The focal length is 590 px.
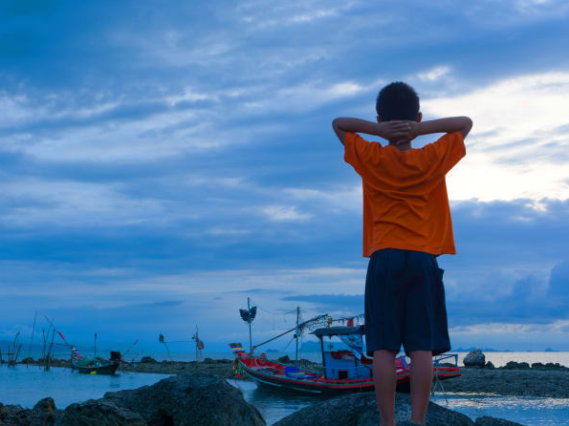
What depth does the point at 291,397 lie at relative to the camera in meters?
29.5

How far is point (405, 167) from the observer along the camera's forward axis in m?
3.53

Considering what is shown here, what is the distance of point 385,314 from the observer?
3.48 m

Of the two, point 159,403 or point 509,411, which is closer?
point 159,403

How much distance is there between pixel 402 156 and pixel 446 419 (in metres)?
1.71

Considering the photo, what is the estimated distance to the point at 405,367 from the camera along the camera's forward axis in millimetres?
21191

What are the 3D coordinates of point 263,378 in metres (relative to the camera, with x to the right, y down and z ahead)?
(-1.09, 8.63, 30.78)

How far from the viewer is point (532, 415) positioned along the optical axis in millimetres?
20036

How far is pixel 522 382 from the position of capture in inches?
1279

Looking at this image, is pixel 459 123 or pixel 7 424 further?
pixel 7 424

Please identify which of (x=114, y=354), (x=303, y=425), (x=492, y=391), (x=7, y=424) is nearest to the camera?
(x=303, y=425)

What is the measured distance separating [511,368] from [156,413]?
138 ft

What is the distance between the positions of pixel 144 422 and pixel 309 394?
73.3 ft

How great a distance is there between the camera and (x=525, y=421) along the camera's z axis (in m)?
17.9

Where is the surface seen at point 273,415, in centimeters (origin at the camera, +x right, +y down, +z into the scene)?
(-43, 765, 2230)

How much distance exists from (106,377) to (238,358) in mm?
29965

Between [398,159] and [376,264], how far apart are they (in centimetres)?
64

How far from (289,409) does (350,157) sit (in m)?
23.0

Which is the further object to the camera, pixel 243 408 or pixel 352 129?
pixel 243 408

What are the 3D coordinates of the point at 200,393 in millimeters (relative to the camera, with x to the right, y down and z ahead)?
(-890, 1907, 6247)

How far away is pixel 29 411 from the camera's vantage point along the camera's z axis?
15.8 metres

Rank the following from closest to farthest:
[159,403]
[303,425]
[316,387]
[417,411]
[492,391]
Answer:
1. [417,411]
2. [303,425]
3. [159,403]
4. [316,387]
5. [492,391]

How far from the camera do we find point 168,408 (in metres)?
6.33
